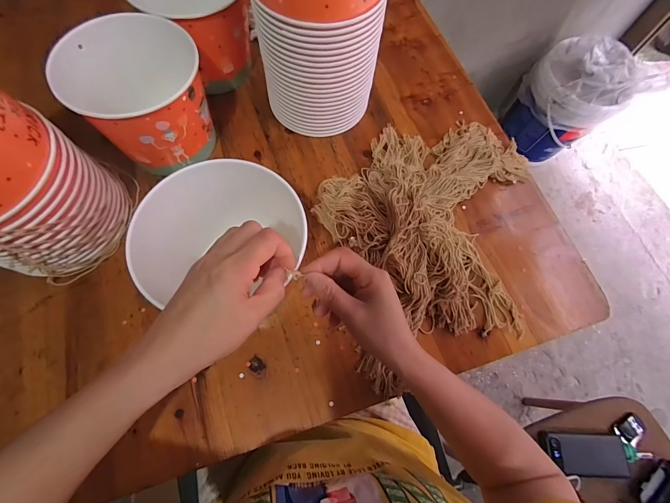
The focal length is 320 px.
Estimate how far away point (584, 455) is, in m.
0.604
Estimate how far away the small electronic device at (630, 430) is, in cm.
63.7
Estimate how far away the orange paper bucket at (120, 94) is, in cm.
42.3
